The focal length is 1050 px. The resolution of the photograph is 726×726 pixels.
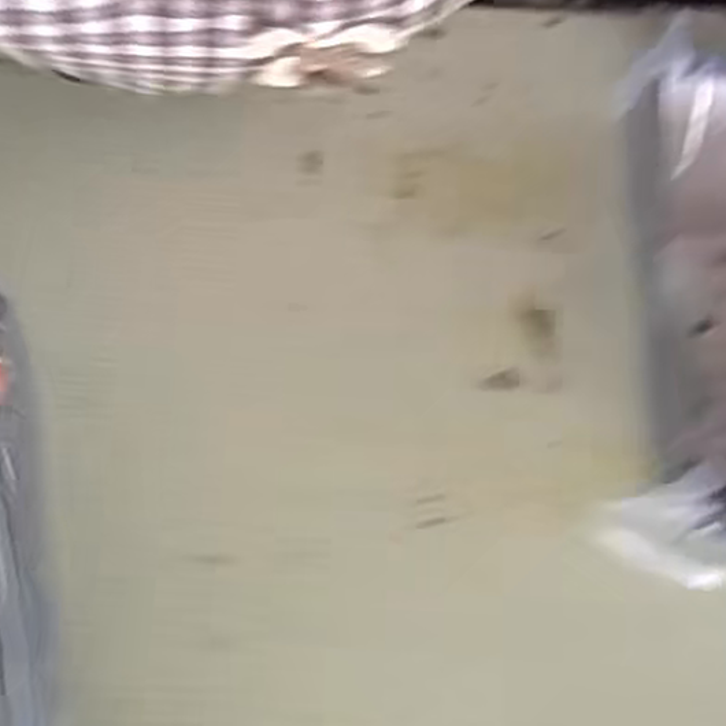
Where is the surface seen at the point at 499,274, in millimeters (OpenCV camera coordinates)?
(64, -43, 501)

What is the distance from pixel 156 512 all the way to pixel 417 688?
5.22 inches

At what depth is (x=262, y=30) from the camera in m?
0.309

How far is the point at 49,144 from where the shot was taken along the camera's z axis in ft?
1.671

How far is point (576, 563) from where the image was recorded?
0.466 metres

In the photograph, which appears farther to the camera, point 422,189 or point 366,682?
point 422,189

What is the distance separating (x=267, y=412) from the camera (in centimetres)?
48.1

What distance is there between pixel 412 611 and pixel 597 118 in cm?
25.9

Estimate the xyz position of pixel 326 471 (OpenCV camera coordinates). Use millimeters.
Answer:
(-17, 48, 473)

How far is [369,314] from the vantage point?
0.490 meters

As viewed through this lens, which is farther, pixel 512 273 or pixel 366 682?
pixel 512 273

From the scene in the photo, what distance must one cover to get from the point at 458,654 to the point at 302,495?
93mm

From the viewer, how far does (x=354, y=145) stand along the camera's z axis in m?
0.501

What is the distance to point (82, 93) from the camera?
0.509m

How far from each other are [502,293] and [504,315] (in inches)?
0.43

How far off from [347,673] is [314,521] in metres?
0.063

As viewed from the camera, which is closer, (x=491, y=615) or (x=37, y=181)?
(x=491, y=615)

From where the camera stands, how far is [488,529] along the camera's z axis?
46.8 cm

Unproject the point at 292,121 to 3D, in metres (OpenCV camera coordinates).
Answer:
(-0.034, -0.118, 0.504)

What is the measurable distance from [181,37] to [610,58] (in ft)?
0.991

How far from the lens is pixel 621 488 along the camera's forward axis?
0.471 meters
